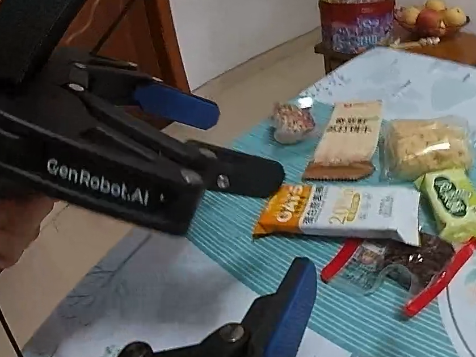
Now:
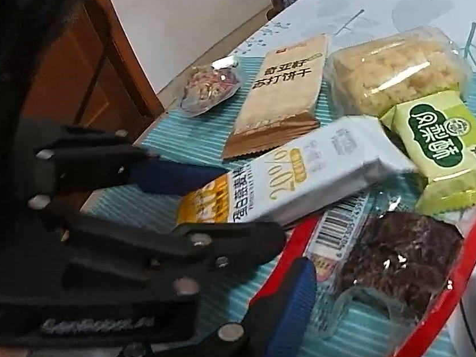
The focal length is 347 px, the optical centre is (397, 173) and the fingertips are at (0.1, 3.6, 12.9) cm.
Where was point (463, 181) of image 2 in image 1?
[465, 227]
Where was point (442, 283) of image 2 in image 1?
[439, 271]
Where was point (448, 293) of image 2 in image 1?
[442, 278]
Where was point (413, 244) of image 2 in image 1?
[427, 249]
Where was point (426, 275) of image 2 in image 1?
[432, 266]
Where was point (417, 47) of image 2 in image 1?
[445, 133]
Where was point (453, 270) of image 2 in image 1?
[446, 267]
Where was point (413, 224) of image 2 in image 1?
[429, 240]
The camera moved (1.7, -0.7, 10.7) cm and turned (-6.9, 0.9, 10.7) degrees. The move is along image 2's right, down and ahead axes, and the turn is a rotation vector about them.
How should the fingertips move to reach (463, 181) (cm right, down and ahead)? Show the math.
Same point in image 1: (465, 227)
Lens distortion: too large to triangulate
Depth ≈ 14.9 cm
Right of the camera = (x − centre x) × depth / focal length = (463 − 397) × 14.9 / 347 = 2.8 cm
Down from the camera = (y − centre y) × depth / focal length = (181 − 173) × 14.9 / 347 = 0.3 cm
From the fingertips = (right, down, depth) − fingertips = (2.8, 0.3, 14.9) − (0.1, 3.6, 12.9) = (2.7, -3.3, 2.0) cm
Between the fingers? no
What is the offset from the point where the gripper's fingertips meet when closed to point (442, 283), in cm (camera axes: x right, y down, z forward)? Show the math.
Same point in image 1: (439, 271)
Lens distortion: small
Without the rotation = (439, 271) rotated by (6.9, -0.9, -10.7) degrees = (446, 219)
Shift in y = 219 − 283 = -64 px
Pixels from centre = 219 − 173 = 46 px
Depth = (focal length × move down − pixels from centre × move ahead) / shift = (347 × (-0.7) − 46 × 10.7) / (-64) = (-242.9 − 492.2) / (-64) = -735.1 / (-64) = 11.5 cm
Right of the camera ≈ 1.5 cm
Down from the camera ≈ 3.8 cm
From the fingertips = (right, down, depth) − fingertips = (1.5, 3.8, 11.5) − (0.1, 3.6, 12.9) = (1.4, 0.2, -1.4) cm
Between the fingers? yes
